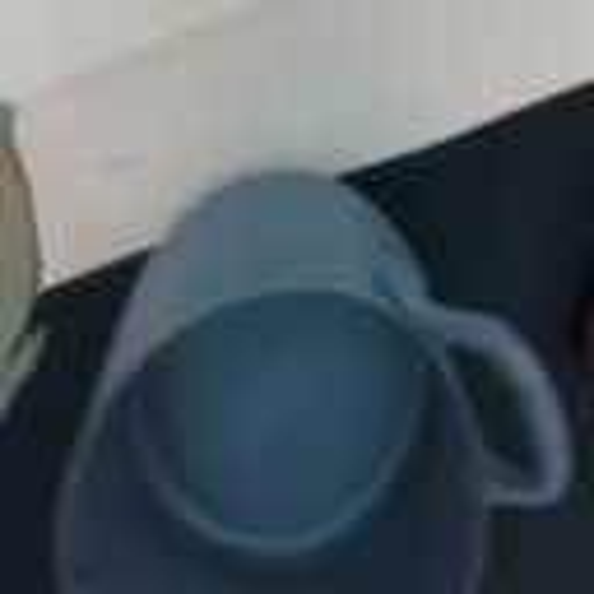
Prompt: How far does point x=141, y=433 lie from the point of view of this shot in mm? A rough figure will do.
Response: roughly 219 millimeters

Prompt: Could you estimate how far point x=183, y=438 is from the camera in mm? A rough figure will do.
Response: roughly 223 millimeters

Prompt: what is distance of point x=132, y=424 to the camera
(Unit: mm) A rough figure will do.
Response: roughly 215 millimeters

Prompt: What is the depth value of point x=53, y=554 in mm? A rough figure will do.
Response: roughly 237 millimeters

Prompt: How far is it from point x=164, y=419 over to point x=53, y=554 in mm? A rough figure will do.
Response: roughly 69 millimeters

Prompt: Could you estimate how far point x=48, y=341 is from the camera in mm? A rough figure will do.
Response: roughly 208 millimeters

